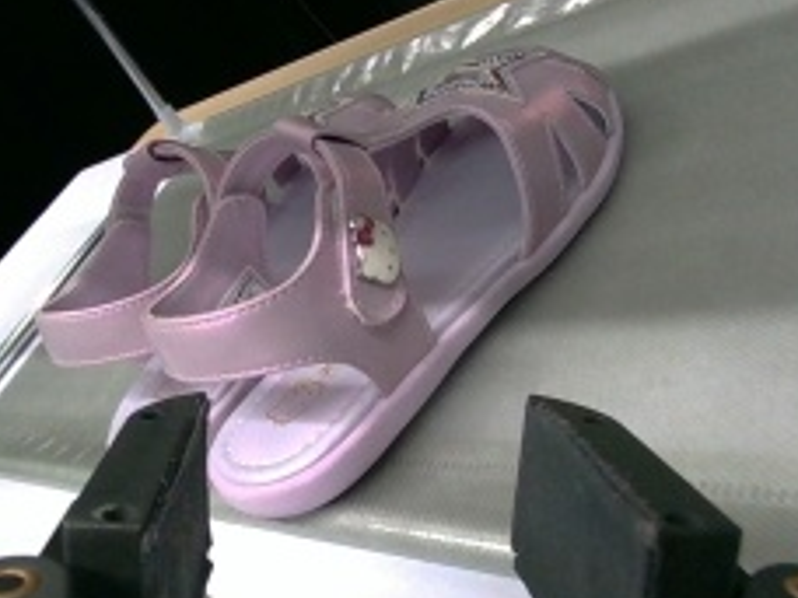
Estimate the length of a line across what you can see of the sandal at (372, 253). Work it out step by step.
Real span ≈ 8.2 cm
Edge pixels: (249, 145), (470, 339)
Span in pixels = √((470 − 249)² + (339 − 145)²) = 294 px
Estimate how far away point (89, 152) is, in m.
1.204
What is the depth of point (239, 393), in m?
0.235
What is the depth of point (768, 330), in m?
0.160
